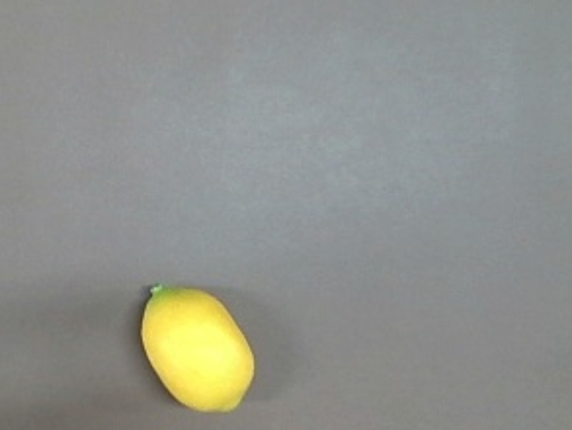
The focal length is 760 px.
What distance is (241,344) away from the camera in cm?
48.2

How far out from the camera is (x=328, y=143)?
52.1 centimetres

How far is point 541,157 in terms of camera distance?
541 mm

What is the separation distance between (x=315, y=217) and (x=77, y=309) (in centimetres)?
17.4

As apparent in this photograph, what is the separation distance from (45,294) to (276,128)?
0.192 meters

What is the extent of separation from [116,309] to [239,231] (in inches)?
3.92

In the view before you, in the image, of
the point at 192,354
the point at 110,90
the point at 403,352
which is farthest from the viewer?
the point at 403,352

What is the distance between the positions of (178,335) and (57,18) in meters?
0.223

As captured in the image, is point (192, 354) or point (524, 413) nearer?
point (192, 354)

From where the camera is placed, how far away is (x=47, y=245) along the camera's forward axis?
1.631 feet

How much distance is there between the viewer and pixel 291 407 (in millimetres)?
523

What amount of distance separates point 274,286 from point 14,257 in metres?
0.178

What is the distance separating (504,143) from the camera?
1.763 ft

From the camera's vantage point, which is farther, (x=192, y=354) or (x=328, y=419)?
(x=328, y=419)

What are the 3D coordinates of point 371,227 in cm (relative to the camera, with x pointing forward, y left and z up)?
(52.7, -5.7, -0.9)

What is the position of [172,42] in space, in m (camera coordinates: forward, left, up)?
(0.505, 0.076, 0.114)

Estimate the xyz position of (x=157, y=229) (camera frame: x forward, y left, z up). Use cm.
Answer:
(50.7, 8.8, -1.0)

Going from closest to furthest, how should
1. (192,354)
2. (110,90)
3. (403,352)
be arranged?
1. (192,354)
2. (110,90)
3. (403,352)

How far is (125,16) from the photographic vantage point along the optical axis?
501 mm

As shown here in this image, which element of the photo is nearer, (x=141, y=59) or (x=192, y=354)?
(x=192, y=354)

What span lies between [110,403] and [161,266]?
4.01 inches

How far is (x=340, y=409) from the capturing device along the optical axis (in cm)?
52.8

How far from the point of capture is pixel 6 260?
19.43 inches
